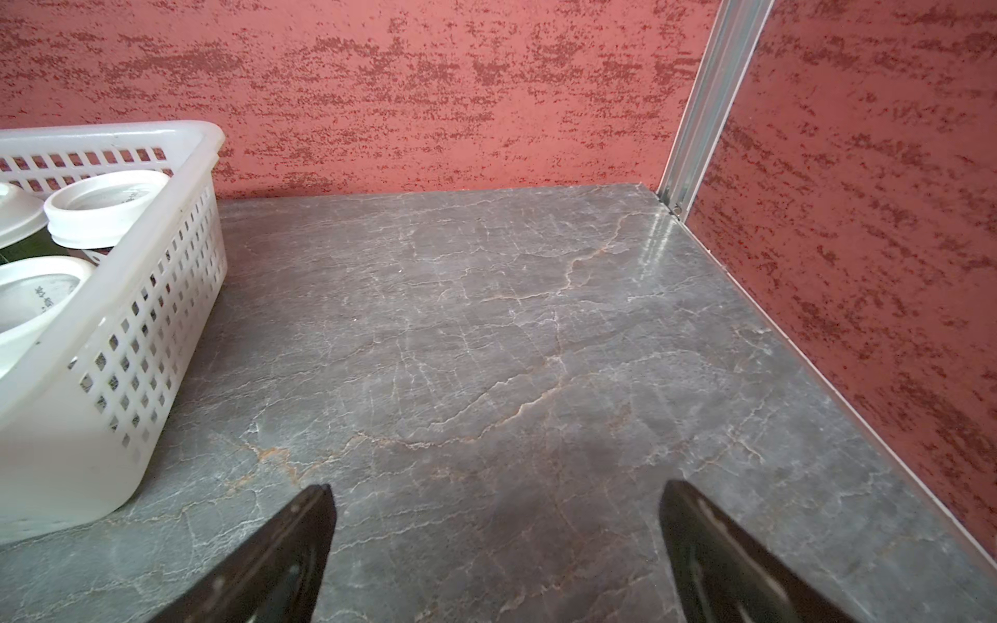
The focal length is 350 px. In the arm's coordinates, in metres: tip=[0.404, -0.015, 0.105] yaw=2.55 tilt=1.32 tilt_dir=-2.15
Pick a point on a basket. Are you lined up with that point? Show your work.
Basket: pixel (88, 392)
Spot straight below the gripper: (496, 599)
Gap right in the picture: about -0.165 m
Gap up in the picture: about 0.045 m
Picture right, in the arm's axes = (cos(yaw), sin(yaw)) = (cos(2.55), sin(2.55)) = (-0.830, 0.558)
Picture up, in the arm's axes = (-sin(yaw), cos(yaw)) = (-0.558, -0.830)
Move = gap right * picture right + gap up * picture up = -0.165 * (-0.830, 0.558) + 0.045 * (-0.558, -0.830) = (0.112, -0.129) m
Target = tip + move = (0.404, -0.015) + (0.112, -0.129) = (0.516, -0.144) m
Distance to move = sqrt(0.112^2 + (-0.129)^2) = 0.171 m
Lined up (within 0.02 m)? 0.171 >= 0.02, so no
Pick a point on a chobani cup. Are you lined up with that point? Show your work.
Chobani cup: pixel (81, 213)
Spot straight below the gripper: (496, 599)
Gap right in the picture: about -0.242 m
Gap up in the picture: about 0.145 m
Picture right, in the arm's axes = (cos(yaw), sin(yaw)) = (cos(2.55), sin(2.55)) = (-0.830, 0.558)
Picture up, in the arm's axes = (-sin(yaw), cos(yaw)) = (-0.558, -0.830)
Move = gap right * picture right + gap up * picture up = -0.242 * (-0.830, 0.558) + 0.145 * (-0.558, -0.830) = (0.120, -0.255) m
Target = tip + move = (0.404, -0.015) + (0.120, -0.255) = (0.524, -0.270) m
Distance to move = sqrt(0.120^2 + (-0.255)^2) = 0.282 m
Lined up (within 0.02 m)? 0.282 >= 0.02, so no
